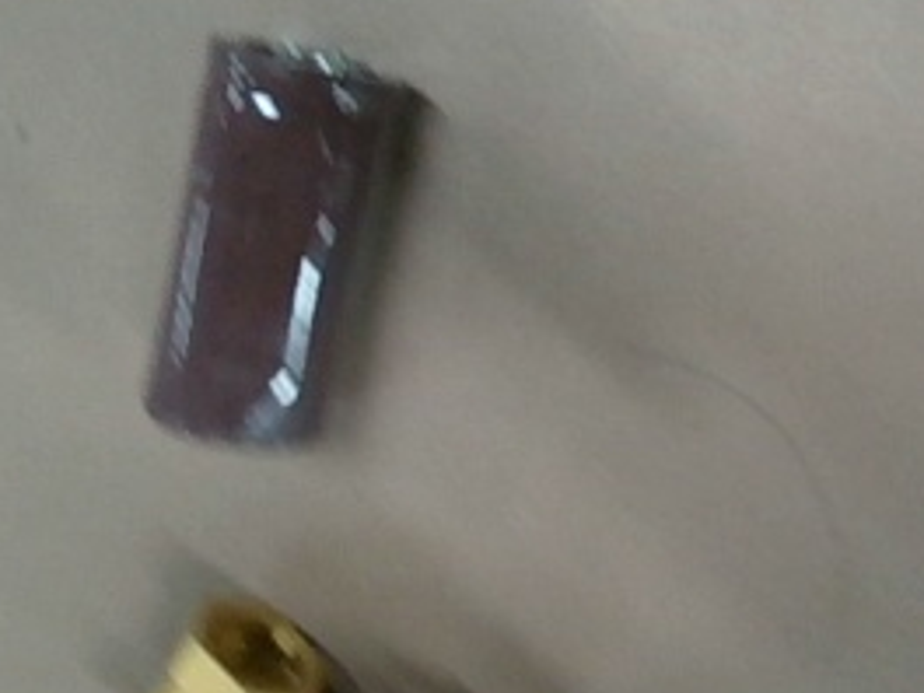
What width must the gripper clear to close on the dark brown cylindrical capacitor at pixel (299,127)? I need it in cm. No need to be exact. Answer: About 3 cm
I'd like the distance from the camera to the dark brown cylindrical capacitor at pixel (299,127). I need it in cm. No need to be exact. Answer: About 21 cm
